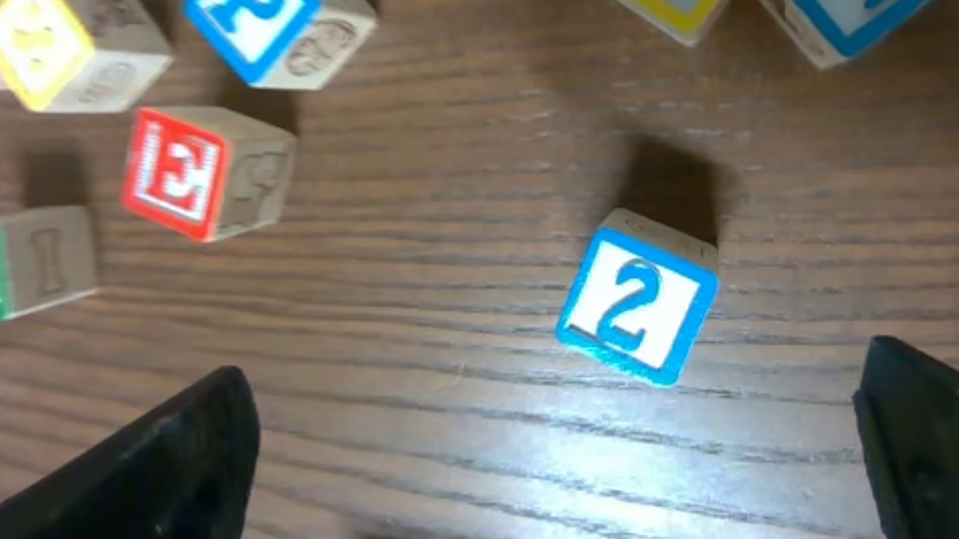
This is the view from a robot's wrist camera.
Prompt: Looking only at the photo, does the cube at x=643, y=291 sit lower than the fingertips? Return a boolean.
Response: False

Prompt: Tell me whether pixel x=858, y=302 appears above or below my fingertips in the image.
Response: Above

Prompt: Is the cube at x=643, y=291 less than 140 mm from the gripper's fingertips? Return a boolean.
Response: True

